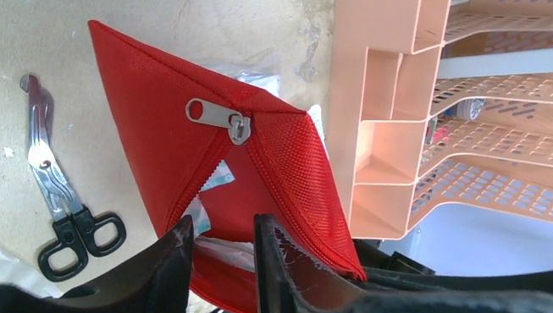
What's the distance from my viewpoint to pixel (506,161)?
23.9 inches
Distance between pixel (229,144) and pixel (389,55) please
12.0 inches
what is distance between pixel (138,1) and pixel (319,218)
7.4 inches
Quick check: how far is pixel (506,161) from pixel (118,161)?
23.4 inches
